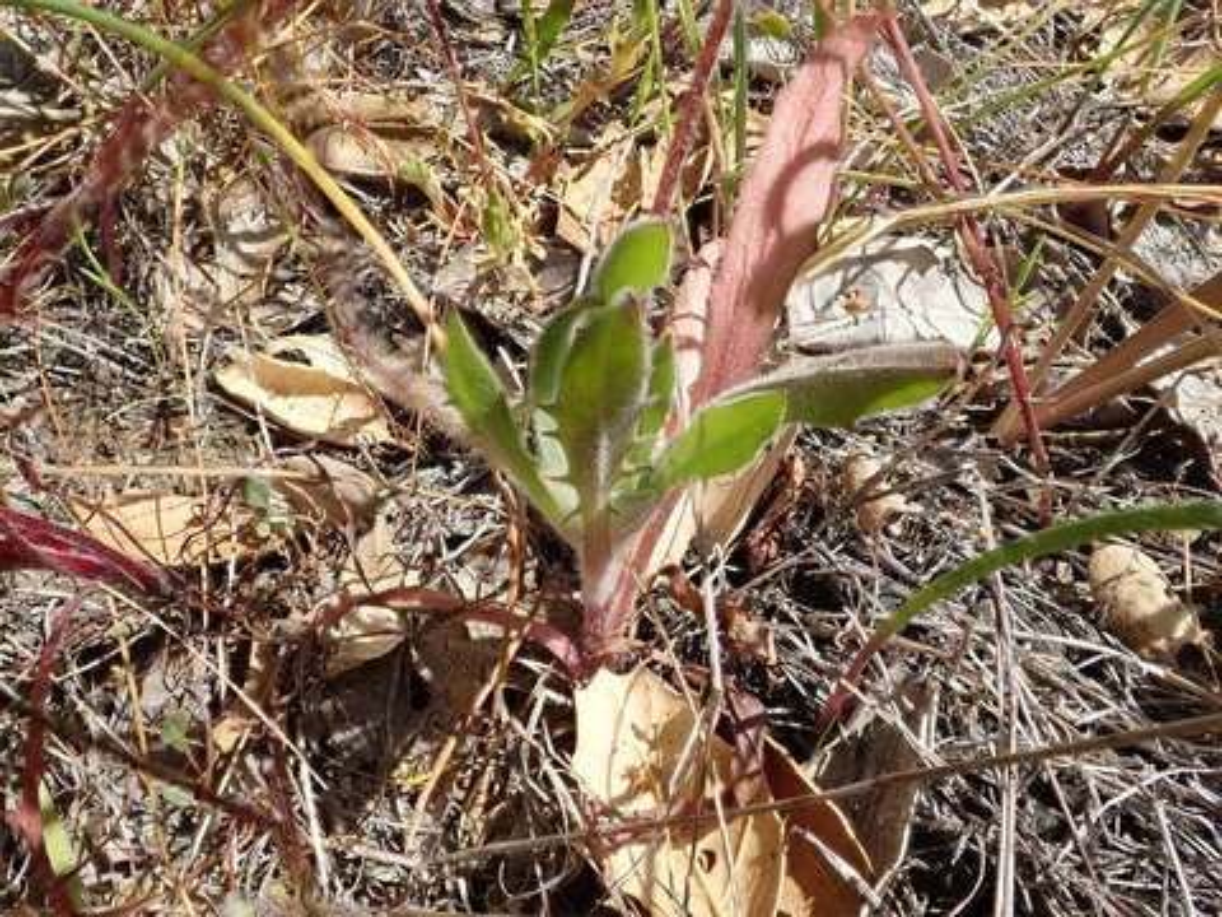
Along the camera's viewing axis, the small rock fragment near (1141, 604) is 32.3cm out.
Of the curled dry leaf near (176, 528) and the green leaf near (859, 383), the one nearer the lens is the green leaf.
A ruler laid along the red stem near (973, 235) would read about 6.9cm.
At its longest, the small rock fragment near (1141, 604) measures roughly 1.9cm.
